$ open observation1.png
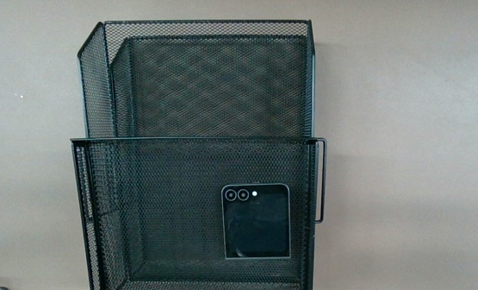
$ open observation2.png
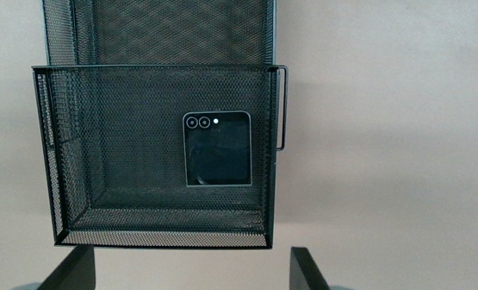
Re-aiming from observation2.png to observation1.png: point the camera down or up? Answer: Up.
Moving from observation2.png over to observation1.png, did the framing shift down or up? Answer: Up.
